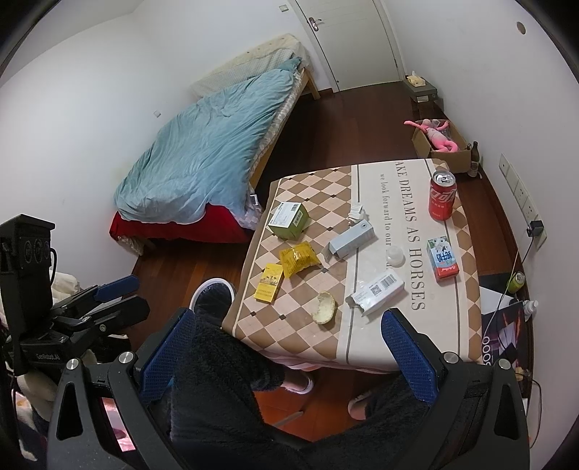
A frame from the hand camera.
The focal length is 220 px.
range the white bin located at (214, 297) to the red can located at (442, 195) (cm) ... 94.7
line length the spot at (418, 164) to the spot at (340, 298) (cm) ... 47.0
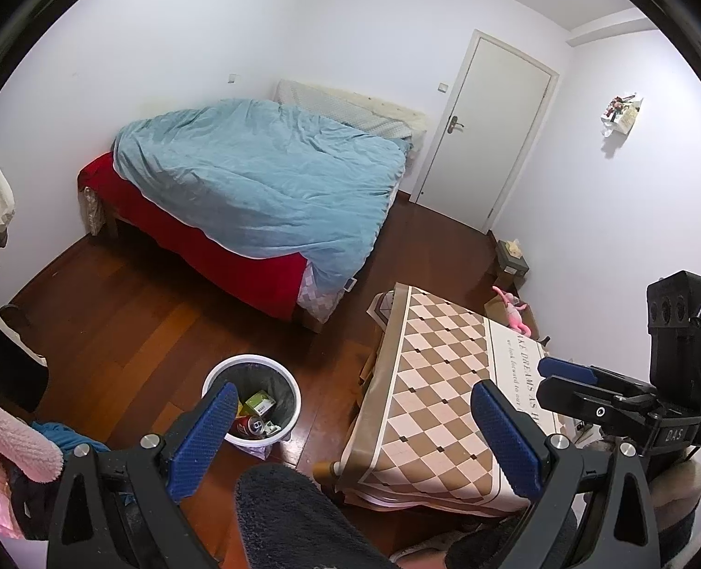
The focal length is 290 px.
range the blue duvet located at (267, 184) to the spot at (430, 494) (cm) ... 99.6
line length the red can located at (250, 426) to the white door located at (489, 128) (cm) ... 294.5
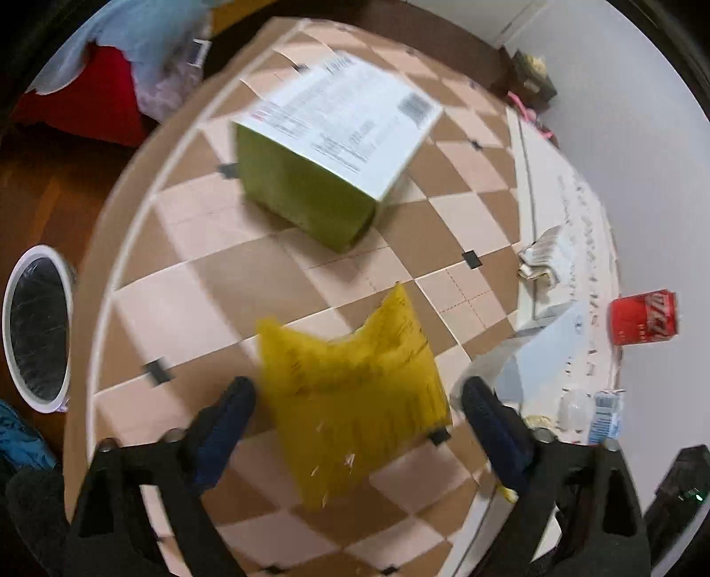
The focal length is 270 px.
range the green box located at (306, 195) to the spot at (335, 208) (cm) ... 1.2
line length the spot at (583, 389) to the crumpled yellow wrapper located at (351, 391) (cm) ... 22.9
